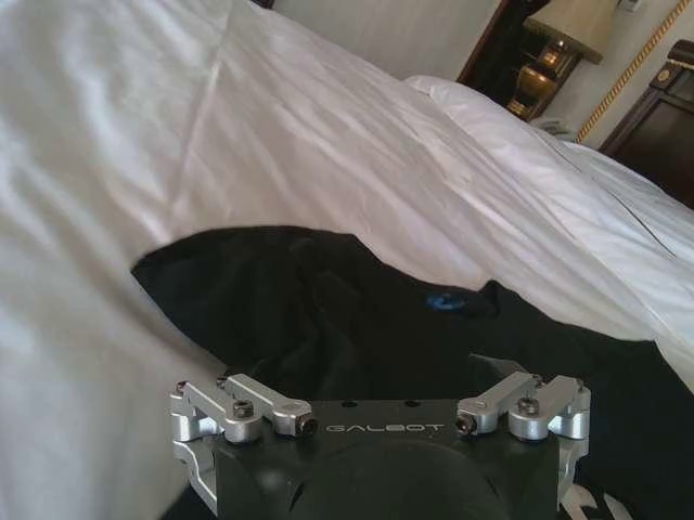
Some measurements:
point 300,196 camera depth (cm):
40.5
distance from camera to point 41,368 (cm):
17.3
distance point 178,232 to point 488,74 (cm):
360.2
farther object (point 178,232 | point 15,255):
point 178,232
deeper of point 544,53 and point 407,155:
point 544,53
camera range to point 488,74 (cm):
333.4
